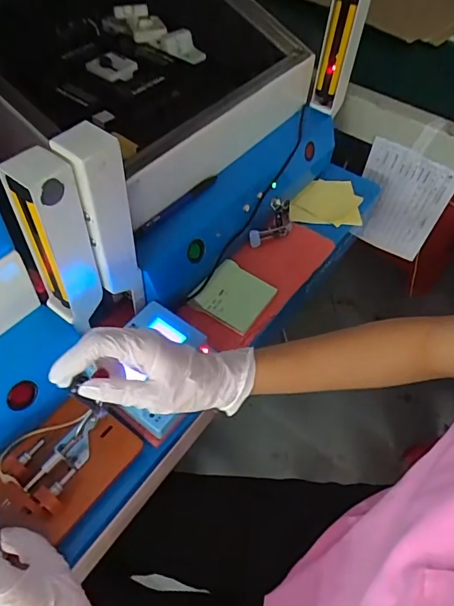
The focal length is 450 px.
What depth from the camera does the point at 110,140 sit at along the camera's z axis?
13.31 inches

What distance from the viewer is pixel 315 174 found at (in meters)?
0.676

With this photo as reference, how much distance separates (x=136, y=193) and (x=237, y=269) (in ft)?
0.510

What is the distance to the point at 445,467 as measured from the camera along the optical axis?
281mm

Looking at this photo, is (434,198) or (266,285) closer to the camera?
(266,285)

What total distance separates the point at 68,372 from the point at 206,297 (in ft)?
0.684

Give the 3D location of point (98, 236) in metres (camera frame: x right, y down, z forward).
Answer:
(-0.108, -0.056, 0.384)

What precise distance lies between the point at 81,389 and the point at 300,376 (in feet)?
0.615

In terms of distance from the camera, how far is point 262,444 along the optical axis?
1047 mm

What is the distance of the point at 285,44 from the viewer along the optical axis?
0.582 meters

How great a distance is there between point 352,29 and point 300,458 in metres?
0.857

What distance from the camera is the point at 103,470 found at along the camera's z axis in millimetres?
419

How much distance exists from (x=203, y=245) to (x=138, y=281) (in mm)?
93

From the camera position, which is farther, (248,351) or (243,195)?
(243,195)

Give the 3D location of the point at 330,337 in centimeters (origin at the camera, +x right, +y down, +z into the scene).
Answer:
(9.6, 3.3, 42.5)

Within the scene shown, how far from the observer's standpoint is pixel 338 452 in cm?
104.9

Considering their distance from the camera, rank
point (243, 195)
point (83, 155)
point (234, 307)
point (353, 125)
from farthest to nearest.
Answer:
point (353, 125), point (243, 195), point (234, 307), point (83, 155)

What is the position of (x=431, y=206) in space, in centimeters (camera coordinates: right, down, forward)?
(32.9, -15.6, 73.3)

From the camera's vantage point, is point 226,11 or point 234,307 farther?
point 226,11

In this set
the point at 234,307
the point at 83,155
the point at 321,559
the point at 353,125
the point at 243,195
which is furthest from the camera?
the point at 353,125

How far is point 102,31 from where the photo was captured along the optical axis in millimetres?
659

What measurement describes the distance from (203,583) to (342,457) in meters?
0.594

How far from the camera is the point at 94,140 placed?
0.333 metres
